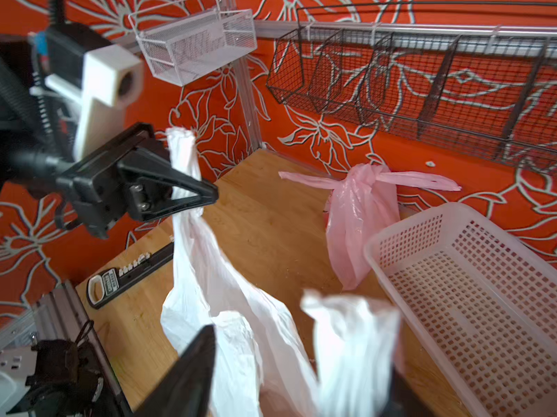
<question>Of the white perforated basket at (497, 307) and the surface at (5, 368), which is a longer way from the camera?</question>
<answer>The white perforated basket at (497, 307)</answer>
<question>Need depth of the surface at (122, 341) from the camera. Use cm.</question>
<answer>52.7 cm</answer>
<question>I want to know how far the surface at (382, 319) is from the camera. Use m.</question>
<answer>0.093 m</answer>
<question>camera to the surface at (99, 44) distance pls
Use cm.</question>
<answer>17.2 cm</answer>
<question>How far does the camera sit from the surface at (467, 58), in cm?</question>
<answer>40.4 cm</answer>
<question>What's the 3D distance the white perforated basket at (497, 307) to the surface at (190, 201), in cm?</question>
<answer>59.7 cm</answer>
